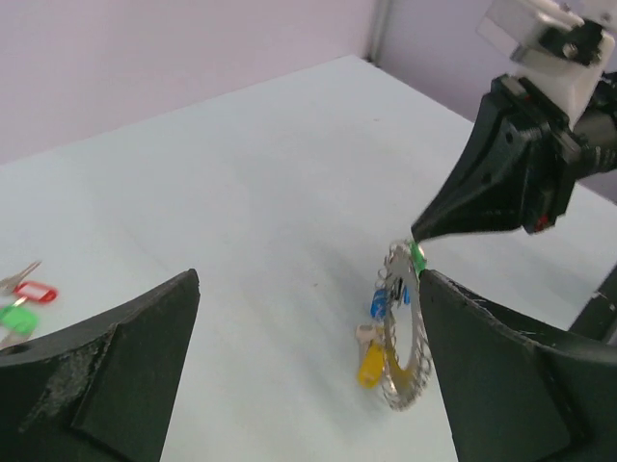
Would the gripper still be short of the yellow-tagged key at 371,368 after advancing 4 cm in the direction it points? (yes/no)
Answer:
yes
How far do I shift left or right to line up with the green-tagged key at 17,320 in cm? Use signs: + is right.
Answer:
-32.2
How far apart sideways are the gripper tips and the yellow-tagged key at 371,368, and in what direction in cm? Count right as positive.
Answer:
6.7
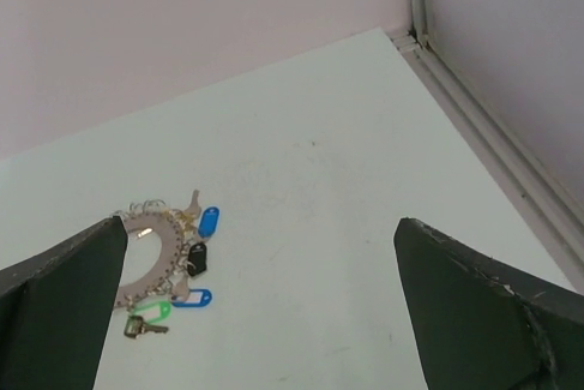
Would the gripper still be short of the blue-tagged key at 208,222 after advancing 10 cm in the direction it points? (yes/no)
Answer:
yes
How far do I shift left or right to line up with the blue-tagged key at 208,222 in cm? Count right as positive.
Answer:
-6.7
